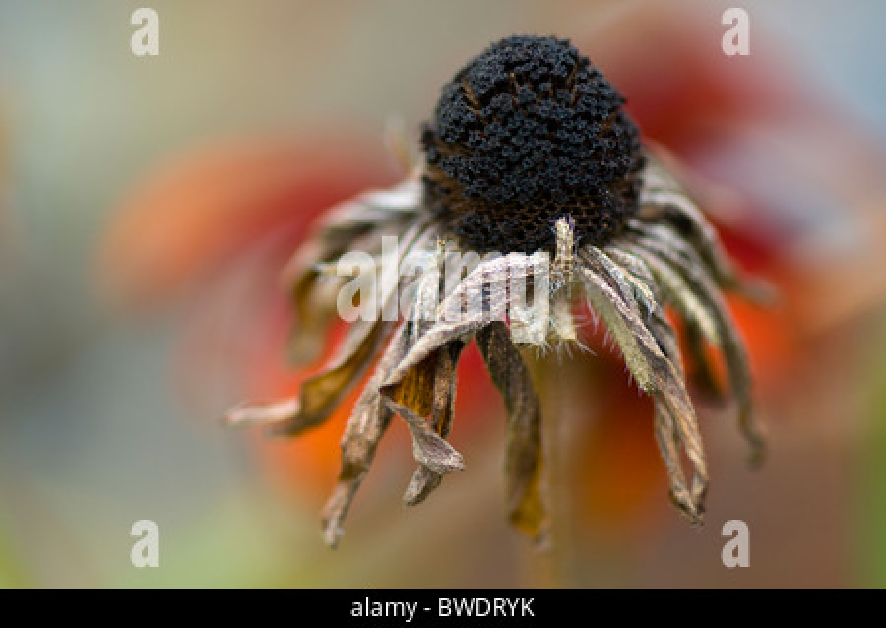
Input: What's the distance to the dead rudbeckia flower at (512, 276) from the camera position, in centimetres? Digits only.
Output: 11
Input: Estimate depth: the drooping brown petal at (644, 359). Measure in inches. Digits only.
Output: 4
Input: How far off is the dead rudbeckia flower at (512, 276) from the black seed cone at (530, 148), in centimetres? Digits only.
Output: 1
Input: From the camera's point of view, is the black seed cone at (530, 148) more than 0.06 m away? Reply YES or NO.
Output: YES
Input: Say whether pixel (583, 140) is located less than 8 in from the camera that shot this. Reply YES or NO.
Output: YES
